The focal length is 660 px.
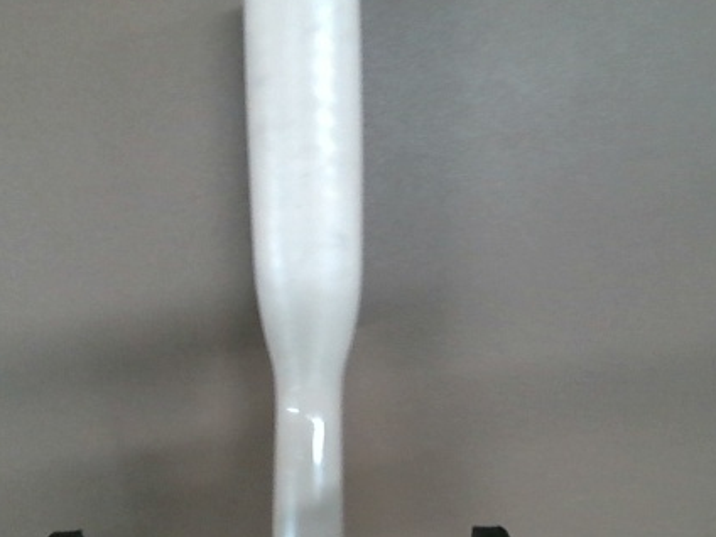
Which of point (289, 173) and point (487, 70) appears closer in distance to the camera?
point (289, 173)

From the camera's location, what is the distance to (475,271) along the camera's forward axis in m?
0.271

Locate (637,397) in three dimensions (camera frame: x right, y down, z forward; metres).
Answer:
(0.118, 0.055, 0.279)

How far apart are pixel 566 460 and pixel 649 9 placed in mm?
186

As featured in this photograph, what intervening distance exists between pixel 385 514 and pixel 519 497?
0.058 metres

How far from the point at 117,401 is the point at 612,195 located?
0.730 ft

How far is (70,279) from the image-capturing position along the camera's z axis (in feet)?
0.873

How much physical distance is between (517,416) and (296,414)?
0.110 metres

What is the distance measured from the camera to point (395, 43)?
263 mm

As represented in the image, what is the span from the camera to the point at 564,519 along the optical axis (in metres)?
0.283

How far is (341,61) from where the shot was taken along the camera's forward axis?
207 mm

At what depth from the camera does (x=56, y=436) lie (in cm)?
27.2

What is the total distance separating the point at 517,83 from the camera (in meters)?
0.266

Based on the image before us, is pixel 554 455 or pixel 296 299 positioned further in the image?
pixel 554 455

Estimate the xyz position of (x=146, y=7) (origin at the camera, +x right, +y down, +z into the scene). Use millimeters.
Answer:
(-84, -103, 258)

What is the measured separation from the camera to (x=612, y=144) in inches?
10.60

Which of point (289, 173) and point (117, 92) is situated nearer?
point (289, 173)

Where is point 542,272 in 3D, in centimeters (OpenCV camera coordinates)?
(7.6, 0.2, 27.3)

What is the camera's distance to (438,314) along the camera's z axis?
27.2 centimetres

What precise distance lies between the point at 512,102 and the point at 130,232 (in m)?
0.163

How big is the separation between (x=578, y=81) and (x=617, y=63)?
17 mm
